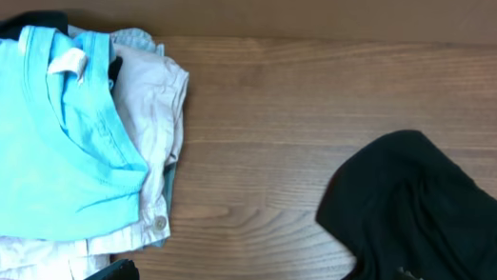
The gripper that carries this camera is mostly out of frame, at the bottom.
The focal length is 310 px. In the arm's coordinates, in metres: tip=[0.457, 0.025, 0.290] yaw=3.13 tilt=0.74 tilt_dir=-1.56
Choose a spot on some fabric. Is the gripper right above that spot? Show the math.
Fabric: at (68, 182)
Where the gripper would land: (270, 261)
Gap right in the picture: about -0.185 m
Gap up in the picture: about 0.069 m
Picture right, in the arm's axes = (cos(yaw), sin(yaw)) = (cos(3.13), sin(3.13)) = (-1.000, 0.012)
Picture up, in the arm's axes = (-sin(yaw), cos(yaw)) = (-0.012, -1.000)
Move = gap right * picture right + gap up * picture up = -0.185 * (-1.000, 0.012) + 0.069 * (-0.012, -1.000) = (0.184, -0.071) m
Target = tip + move = (0.457, 0.025) + (0.184, -0.071) = (0.641, -0.046) m
Length of the move = sqrt(0.184^2 + (-0.071)^2) = 0.197 m
Lined up (within 0.02 m)? 0.197 >= 0.02, so no
